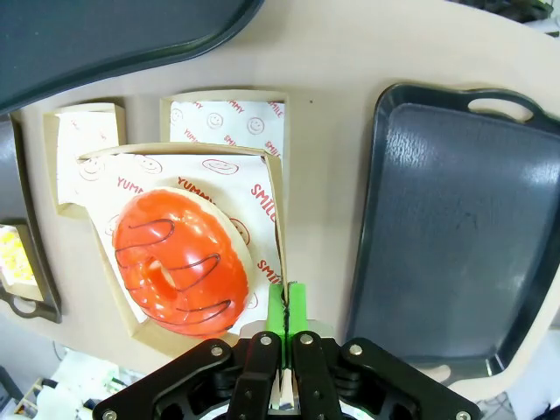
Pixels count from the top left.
What's the distance to pixel [231, 106] from the camera position (centimetres)?
Answer:
31.4
I need to know which of pixel [107, 354] and pixel [30, 276] is farther from the camera.
Answer:
pixel [107, 354]
Next, the distance between pixel [468, 104] and pixel [8, 176]. In centimetres, please.
Answer:
66.3
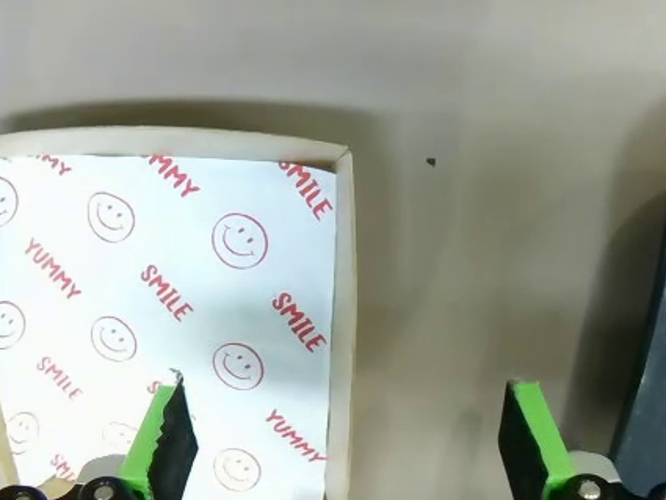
What's the distance to pixel [633, 452] from the camera position (centimetres)?
Answer:
16.9
I need to know which of pixel [492, 260] and pixel [408, 471] is farther from the camera.
Answer:
pixel [408, 471]
Next, the distance between pixel [367, 0] and pixel [552, 187]. In centimetres, please.
Answer:
7.4
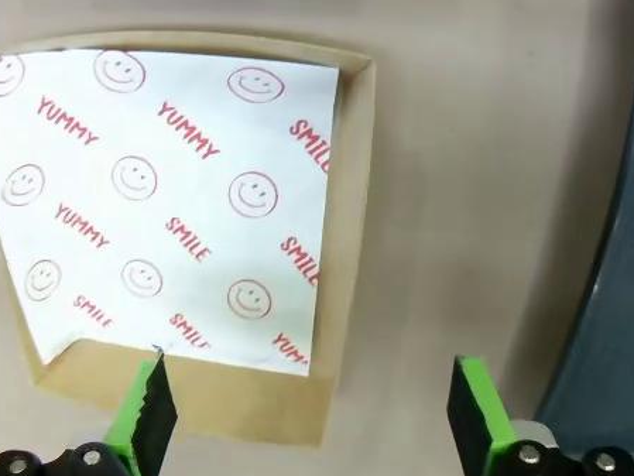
What's the distance to pixel [365, 13] from the camera position (centimetres)?
Answer:
15.6
I need to know which of pixel [174, 331] and pixel [123, 109] is farther from the camera.
Answer:
pixel [174, 331]
Next, the distance between pixel [365, 13] and pixel [504, 209]. In centimetres, please.
Answer:
8.5
